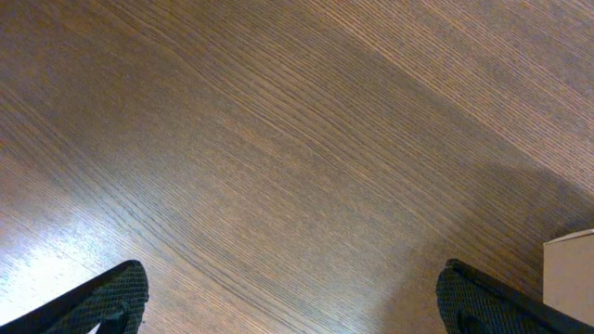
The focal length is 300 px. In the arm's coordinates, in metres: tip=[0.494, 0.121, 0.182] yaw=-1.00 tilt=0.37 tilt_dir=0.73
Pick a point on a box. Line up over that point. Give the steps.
Box: at (568, 275)
Going straight down, the gripper lands at: (309, 184)
Offset right in the image ≈ 0.201 m
Offset up in the image ≈ -0.059 m
Image right, in the arm's axes = (cos(yaw), sin(yaw)) = (cos(-1.00), sin(-1.00)) = (0.540, -0.841)
Image up, in the arm's axes = (-sin(yaw), cos(yaw)) = (0.841, 0.540)
Move = offset right × image right + offset up × image up = 0.201 × (0.540, -0.841) + (-0.059) × (0.841, 0.540) = (0.059, -0.201) m
New position = tip + move = (0.494, 0.121) + (0.059, -0.201) = (0.553, -0.080) m
Distance to move = √(0.059² + (-0.201)²) = 0.209 m
Already lined up (within 0.02 m)? 0.209 ≥ 0.02, so no
